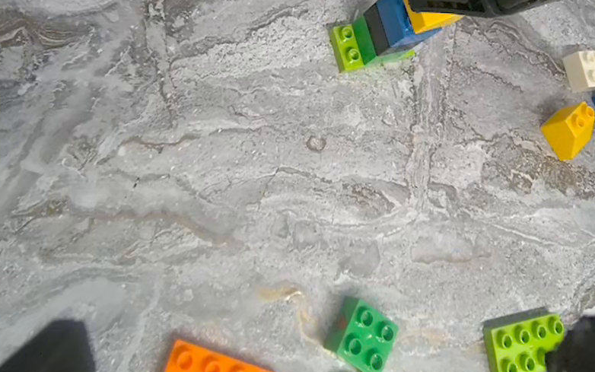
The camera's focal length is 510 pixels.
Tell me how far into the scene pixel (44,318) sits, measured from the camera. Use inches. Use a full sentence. From where the picture was taken, pixel (44,318) is about 11.6 inches away.
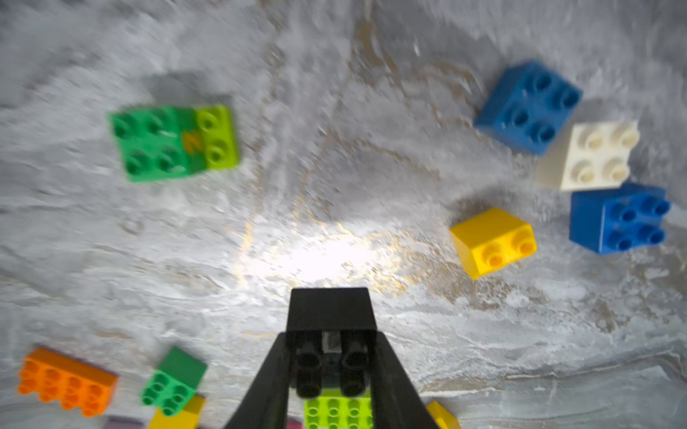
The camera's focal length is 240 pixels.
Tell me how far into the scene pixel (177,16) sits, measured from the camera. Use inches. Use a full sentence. From where the picture was taken, pixel (177,16) is about 4.9 inches away.
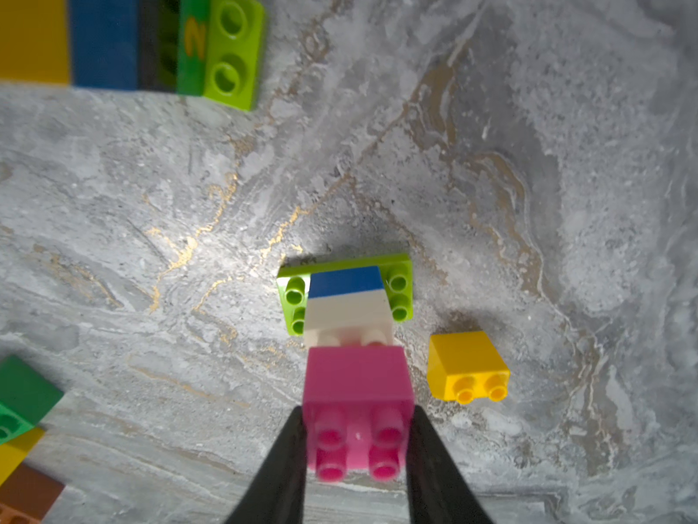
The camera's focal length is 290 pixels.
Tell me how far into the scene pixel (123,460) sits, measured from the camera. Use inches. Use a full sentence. From where the picture was taken, pixel (123,460) is about 7.7 inches away.
